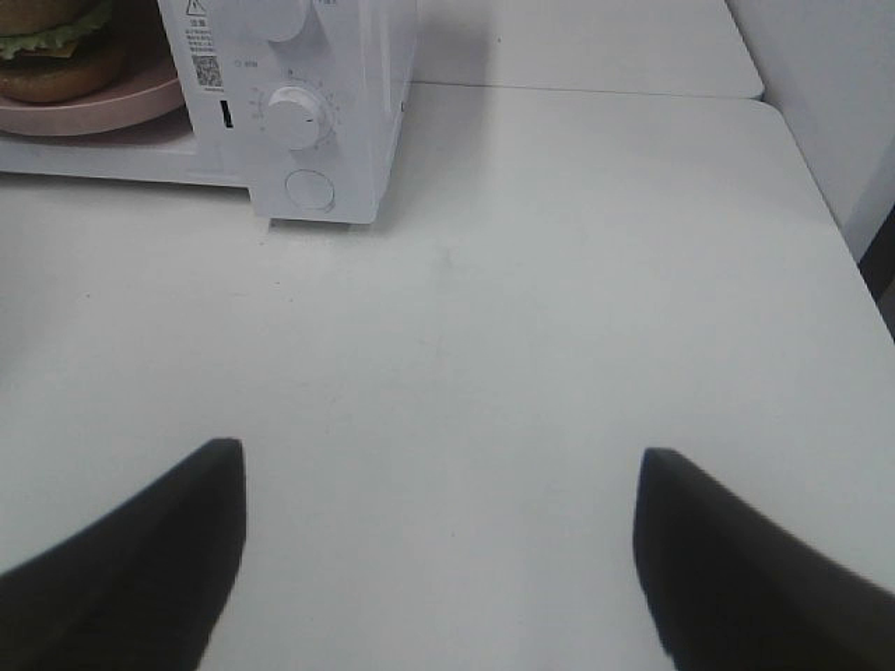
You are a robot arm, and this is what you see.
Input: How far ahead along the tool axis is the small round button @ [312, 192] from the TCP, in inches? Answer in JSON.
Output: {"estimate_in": 15.5}
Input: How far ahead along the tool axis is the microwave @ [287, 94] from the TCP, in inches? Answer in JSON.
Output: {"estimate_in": 13.9}
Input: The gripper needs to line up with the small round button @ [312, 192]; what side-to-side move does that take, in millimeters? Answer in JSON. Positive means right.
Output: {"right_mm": -88}
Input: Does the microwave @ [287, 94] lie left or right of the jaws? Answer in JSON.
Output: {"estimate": "left"}
